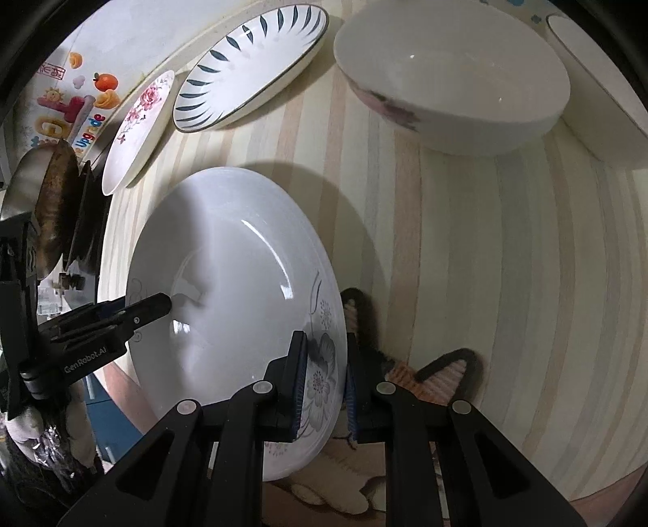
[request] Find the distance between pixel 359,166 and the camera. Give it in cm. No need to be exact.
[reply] 13
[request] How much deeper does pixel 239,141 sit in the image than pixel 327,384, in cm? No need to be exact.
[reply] 7
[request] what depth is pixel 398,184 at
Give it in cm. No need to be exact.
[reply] 12
